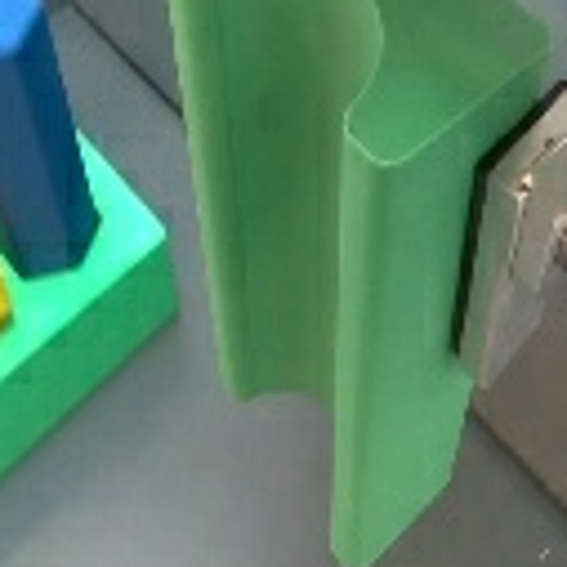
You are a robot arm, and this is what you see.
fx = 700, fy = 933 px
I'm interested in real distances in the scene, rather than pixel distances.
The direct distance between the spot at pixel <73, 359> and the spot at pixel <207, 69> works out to 25.1 centimeters.
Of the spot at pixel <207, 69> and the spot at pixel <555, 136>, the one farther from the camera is the spot at pixel <207, 69>.
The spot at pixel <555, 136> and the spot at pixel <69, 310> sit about 28.9 centimeters from each other.
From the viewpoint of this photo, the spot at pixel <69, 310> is 35.3 centimeters away.
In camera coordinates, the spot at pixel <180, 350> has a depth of 40.1 centimeters.
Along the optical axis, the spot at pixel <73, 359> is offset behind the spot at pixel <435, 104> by 26.0 centimeters.
